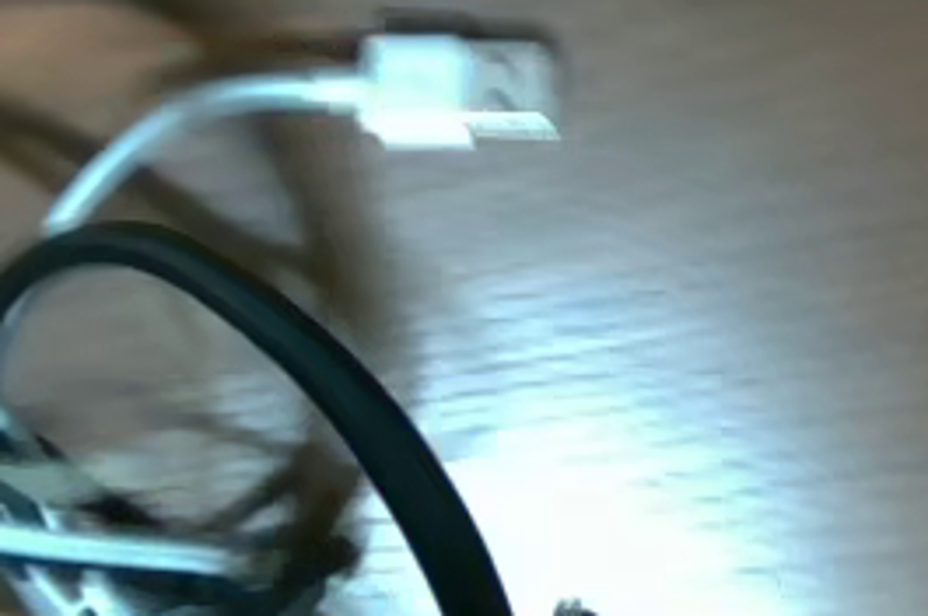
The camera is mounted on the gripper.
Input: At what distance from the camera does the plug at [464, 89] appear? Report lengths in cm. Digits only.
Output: 16.8
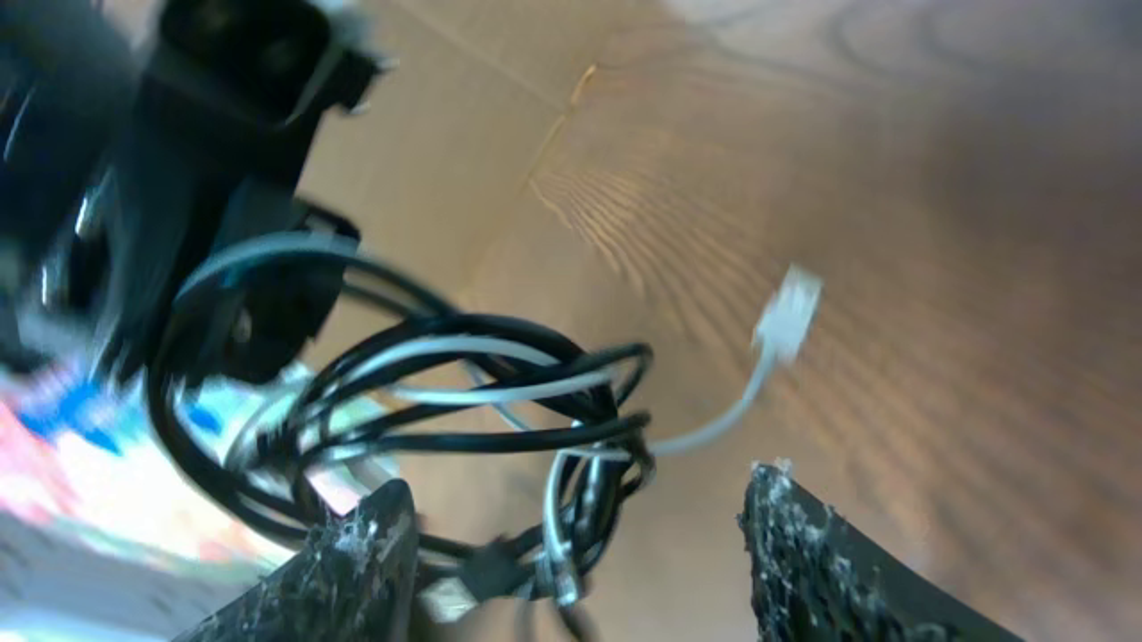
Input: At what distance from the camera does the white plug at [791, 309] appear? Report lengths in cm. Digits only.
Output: 34.5
